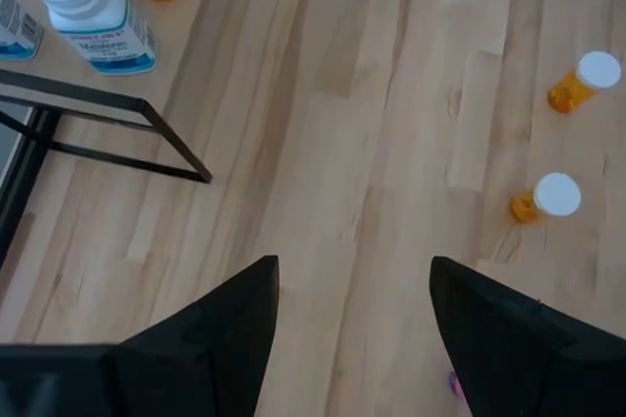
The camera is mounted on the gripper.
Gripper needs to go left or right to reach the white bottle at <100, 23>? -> My answer: left.
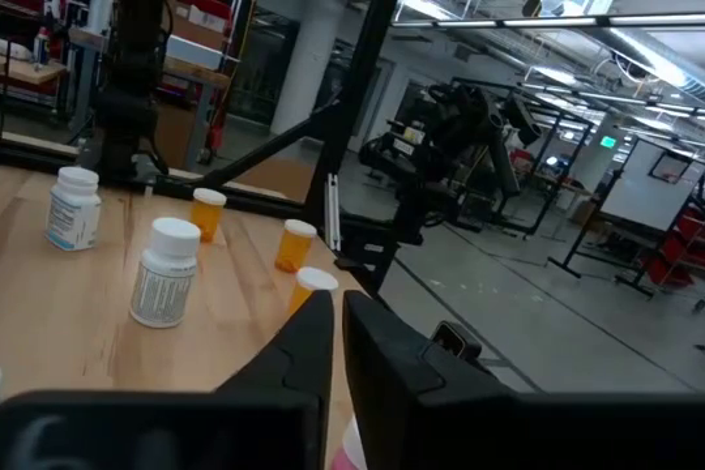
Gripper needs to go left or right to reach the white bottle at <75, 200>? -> My answer: left.
